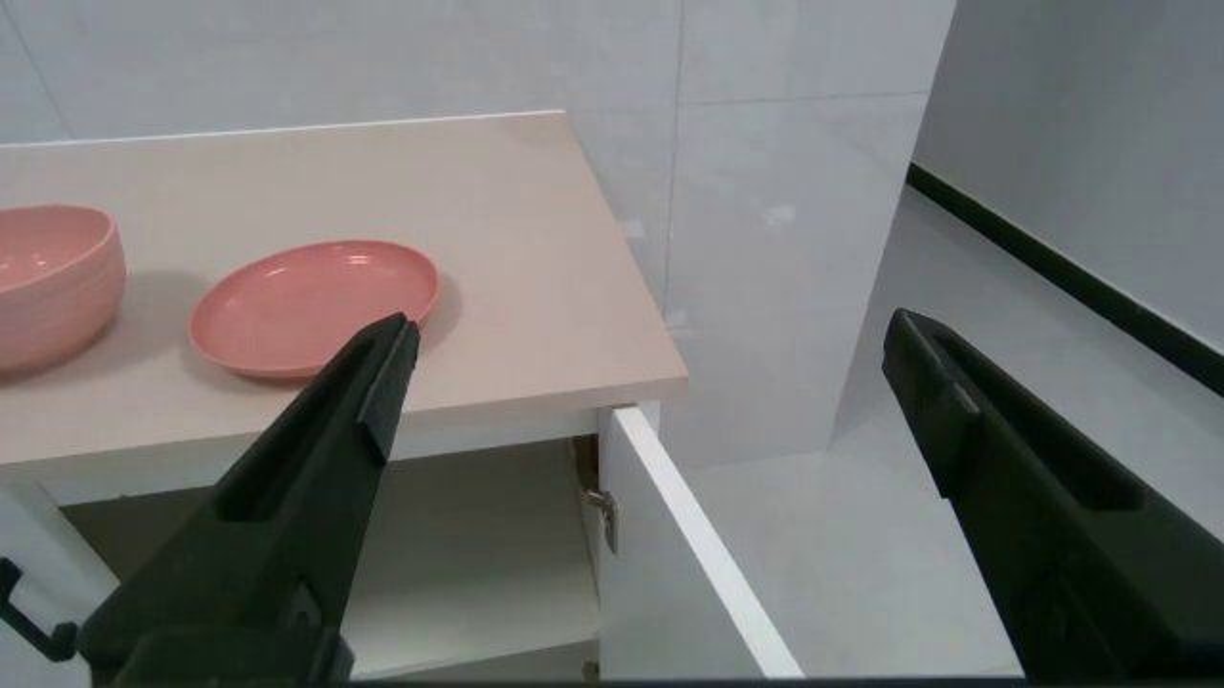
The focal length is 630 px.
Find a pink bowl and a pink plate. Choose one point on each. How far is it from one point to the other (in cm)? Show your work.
Pink bowl: at (58, 230), depth ≈ 46.6 cm
Pink plate: at (278, 316), depth ≈ 46.5 cm
Difference across the image ≈ 17.7 cm
Depth difference = 46.6 − 46.5 = 0.1 cm
Straight-line distance = √(difference across the image² + depth difference²) = √(17.7² + 0.1²) = 17.7 cm
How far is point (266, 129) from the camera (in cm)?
83.1
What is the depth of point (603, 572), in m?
0.565
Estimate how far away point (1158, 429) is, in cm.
131.5
